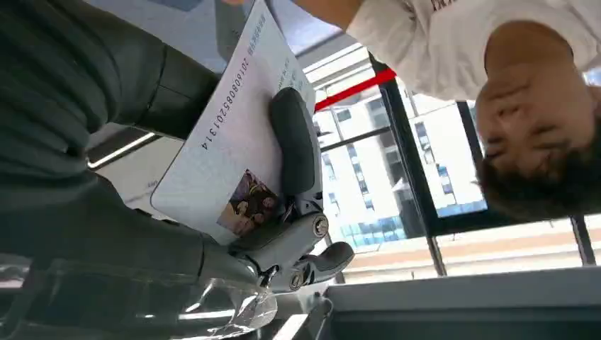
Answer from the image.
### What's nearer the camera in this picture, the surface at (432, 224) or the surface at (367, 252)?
The closer one is the surface at (432, 224).

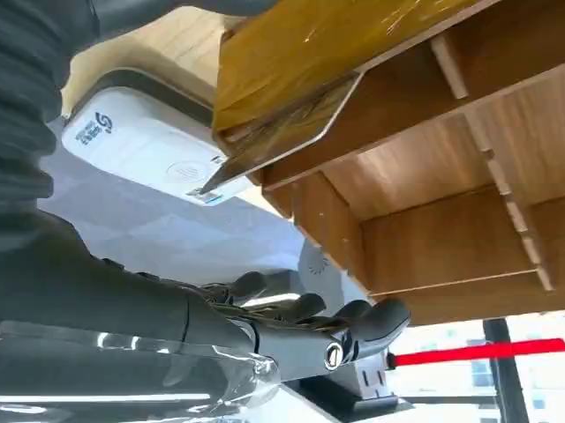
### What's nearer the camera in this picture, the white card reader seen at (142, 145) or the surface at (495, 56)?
The closer one is the surface at (495, 56).

